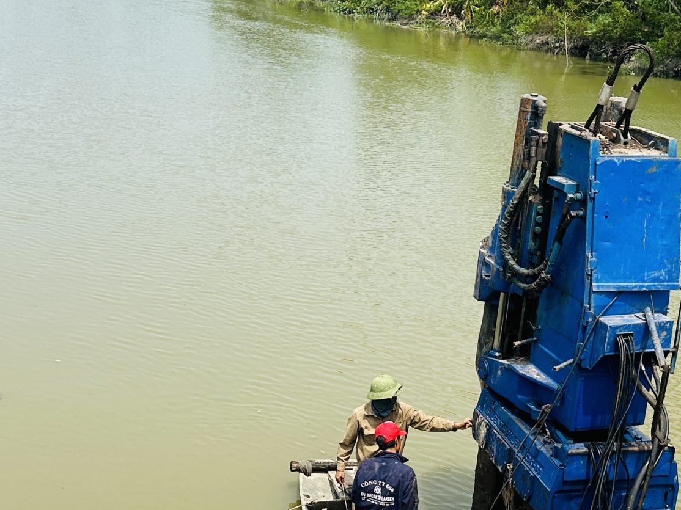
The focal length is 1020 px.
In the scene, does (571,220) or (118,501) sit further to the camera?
(118,501)

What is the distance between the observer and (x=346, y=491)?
22.9ft

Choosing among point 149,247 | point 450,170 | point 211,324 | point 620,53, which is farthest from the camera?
point 450,170

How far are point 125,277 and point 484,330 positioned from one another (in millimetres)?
6220

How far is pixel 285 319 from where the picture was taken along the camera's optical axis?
10.9 metres

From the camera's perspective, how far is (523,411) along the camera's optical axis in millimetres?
6087

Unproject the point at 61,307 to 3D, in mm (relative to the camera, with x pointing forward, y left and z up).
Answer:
(10912, 2976, -560)

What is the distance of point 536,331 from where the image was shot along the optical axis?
20.2 ft

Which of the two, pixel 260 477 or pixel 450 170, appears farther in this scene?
pixel 450 170

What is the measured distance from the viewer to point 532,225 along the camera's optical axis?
5912 mm

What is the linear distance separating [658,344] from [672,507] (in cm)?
103

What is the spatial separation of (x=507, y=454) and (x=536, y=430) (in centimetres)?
39

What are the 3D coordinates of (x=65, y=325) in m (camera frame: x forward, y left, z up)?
(10.49, 2.82, -0.72)

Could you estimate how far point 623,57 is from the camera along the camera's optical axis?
17.3 feet

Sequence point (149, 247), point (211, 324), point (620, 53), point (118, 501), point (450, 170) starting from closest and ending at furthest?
point (620, 53) < point (118, 501) < point (211, 324) < point (149, 247) < point (450, 170)

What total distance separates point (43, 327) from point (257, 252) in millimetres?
3309

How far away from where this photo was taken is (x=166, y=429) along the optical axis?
865 cm

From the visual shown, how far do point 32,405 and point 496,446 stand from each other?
4.48 meters

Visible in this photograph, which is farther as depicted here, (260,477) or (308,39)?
(308,39)

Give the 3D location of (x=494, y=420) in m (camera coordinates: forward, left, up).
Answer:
(6.28, -0.96, -1.02)

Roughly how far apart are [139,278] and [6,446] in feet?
12.6

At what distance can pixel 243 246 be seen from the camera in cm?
1315

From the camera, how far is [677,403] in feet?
31.5
